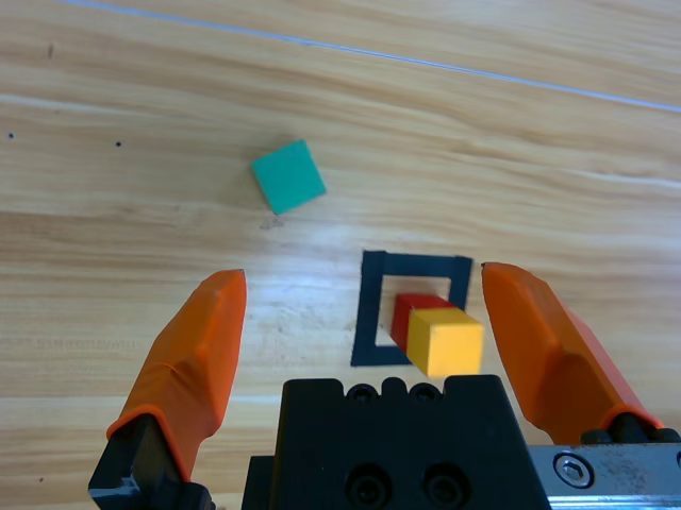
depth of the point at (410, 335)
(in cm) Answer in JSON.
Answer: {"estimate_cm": 32.3}
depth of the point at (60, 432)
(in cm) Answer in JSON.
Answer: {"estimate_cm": 32.2}
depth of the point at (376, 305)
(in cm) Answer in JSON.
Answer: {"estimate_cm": 36.0}
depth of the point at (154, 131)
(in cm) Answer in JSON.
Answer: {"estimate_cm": 29.9}
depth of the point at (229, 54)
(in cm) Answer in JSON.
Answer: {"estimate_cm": 30.1}
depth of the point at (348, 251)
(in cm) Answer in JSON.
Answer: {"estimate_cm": 34.7}
